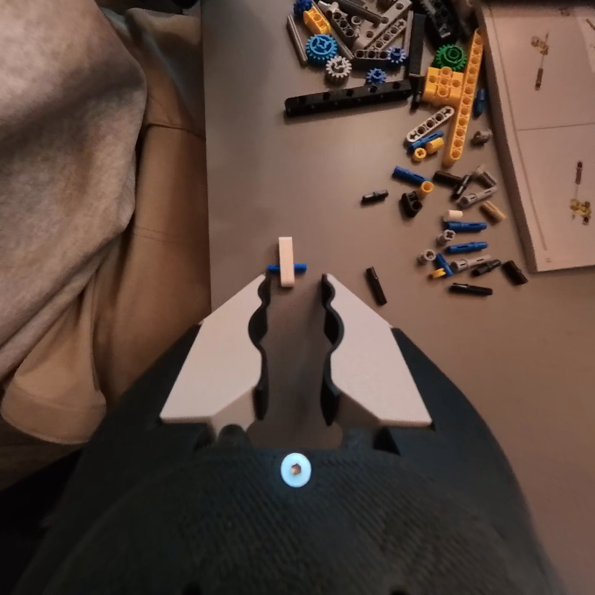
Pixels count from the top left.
If you measured straight from the surface at (565, 277) to the surface at (362, 362) with a ruler, what would you get? ~0.171 meters
Does the surface at (88, 218) sit beyond the 0.28 meters mark from the camera? No
How far is the surface at (377, 33) from me, looking through this camera? Somewhere near 0.174 meters.
please estimate depth for the surface at (68, 442) The depth is 0.170 meters.
Please tell me the depth of the surface at (362, 362) as seen from the camera. Roughly 0.078 meters.
How far back from the lens is the surface at (119, 56)? Approximately 0.152 meters.
